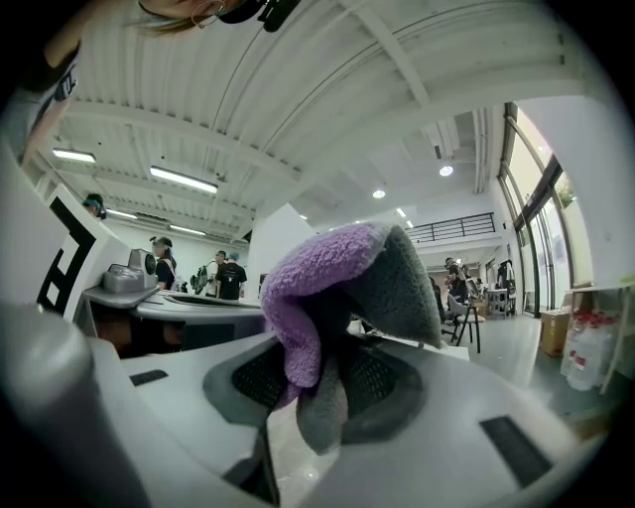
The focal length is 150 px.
(1) So how far is point (284, 161) from point (282, 184) (centimeters)? A rough figure will do. Spell it out.
Solution: Fifty-six centimetres.
(2) Checking: how far is point (204, 174) from my camera right now (centimeters)? A rough figure will do. Spell it out.
Solution: Two hundred nine centimetres.
(3) Which one is less deep in the scene, point (361, 263) or point (185, 231)?
Solution: Point (361, 263).
(4) Find the depth of point (282, 184). [centimeters] A rough figure will do. Spell it out.
Solution: Two hundred forty-seven centimetres.
(5) What is the distance between the camera and point (394, 164) (centimeters)? A rough figure will do. Spell it out.
Solution: Three hundred ninety-three centimetres.
